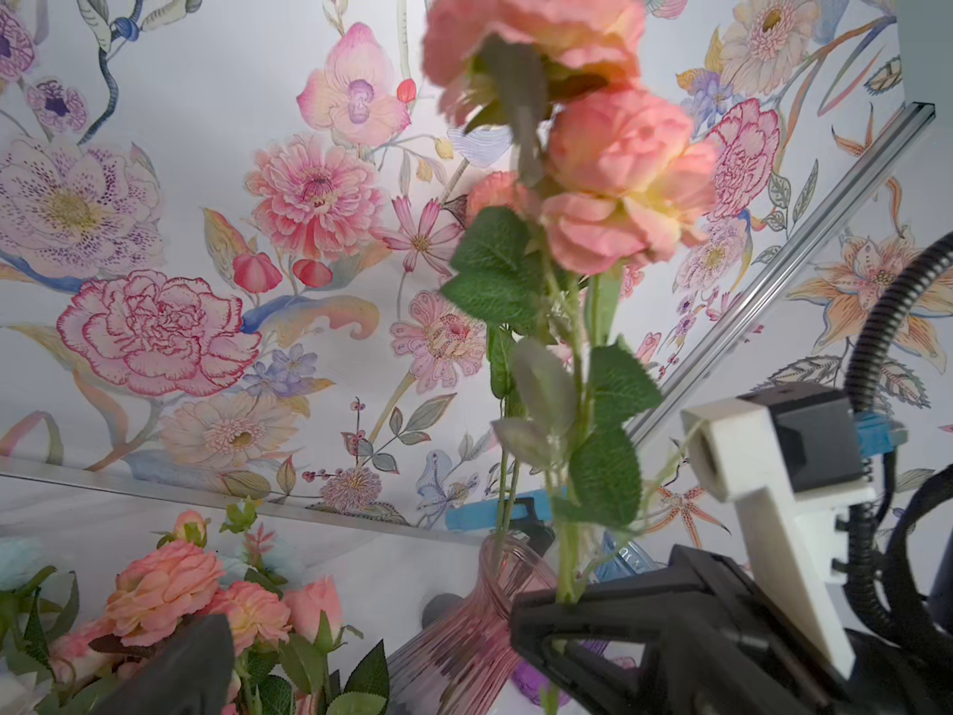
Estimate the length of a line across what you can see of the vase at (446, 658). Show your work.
Actual span ≈ 8.2 cm
Opposite edges: (414, 637), (499, 692)
Span in the image = √((499 - 414)² + (692 - 637)²) = 101 px
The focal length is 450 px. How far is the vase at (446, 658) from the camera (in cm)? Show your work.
Depth = focal length · actual span / span in the image = 450 · 8.2 / 101 = 36.5 cm
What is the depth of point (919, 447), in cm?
59.7
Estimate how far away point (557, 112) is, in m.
0.154
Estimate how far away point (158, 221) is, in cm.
37.7
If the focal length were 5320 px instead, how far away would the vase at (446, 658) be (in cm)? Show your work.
Depth = focal length · actual span / span in the image = 5320 · 8.2 / 101 = 431.9 cm
